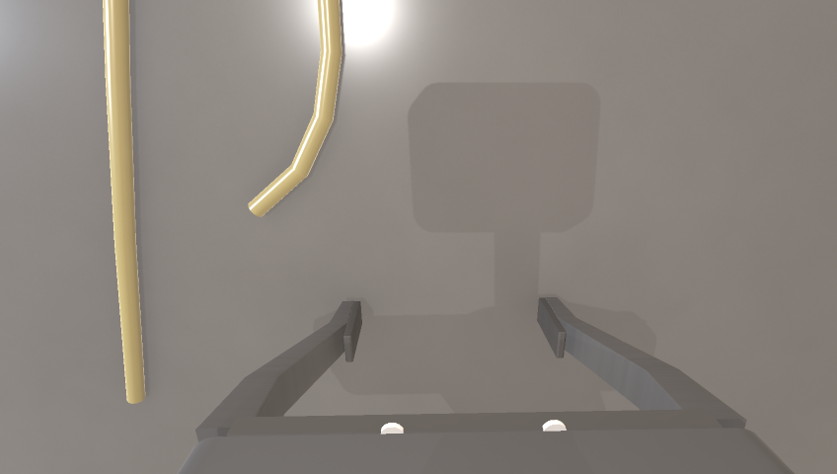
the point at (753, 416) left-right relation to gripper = Right.
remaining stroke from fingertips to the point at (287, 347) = 5 millimetres.
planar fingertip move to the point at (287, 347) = 65 millimetres left, then 20 millimetres down.
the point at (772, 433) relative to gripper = 144 millimetres right, then 64 millimetres down, then 6 millimetres forward.
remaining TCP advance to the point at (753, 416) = 6 millimetres.
